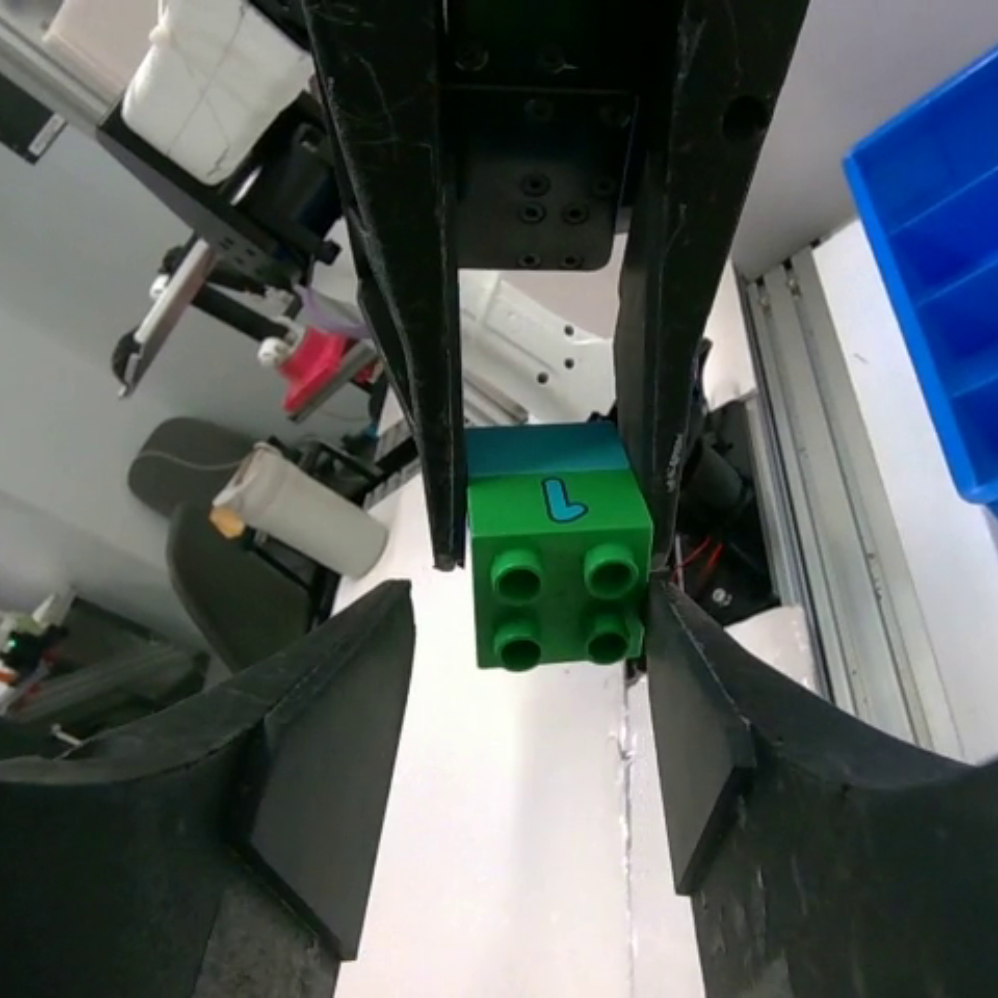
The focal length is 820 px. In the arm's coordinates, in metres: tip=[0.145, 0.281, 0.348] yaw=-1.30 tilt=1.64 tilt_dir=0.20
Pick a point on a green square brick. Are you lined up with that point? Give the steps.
Green square brick: pixel (562, 541)
Spot straight below the gripper: (526, 597)
Error right in the picture ≈ 0.015 m
Error up in the picture ≈ 0.000 m
Picture right, in the arm's axes = (cos(yaw), sin(yaw)) = (cos(-1.30), sin(-1.30)) = (0.267, -0.964)
Picture up, in the arm's axes = (-sin(yaw), cos(yaw)) = (0.964, 0.267)
Move = error right × picture right + error up × picture up = 0.015 × (0.267, -0.964) + 0.000 × (0.964, 0.267) = (0.004, -0.014) m
Target = tip + move = (0.145, 0.281) + (0.004, -0.014) = (0.149, 0.267) m
Distance to move = √(0.004² + (-0.014)²) = 0.015 m
Lined up (within 0.02 m)? 0.015 < 0.02, so yes
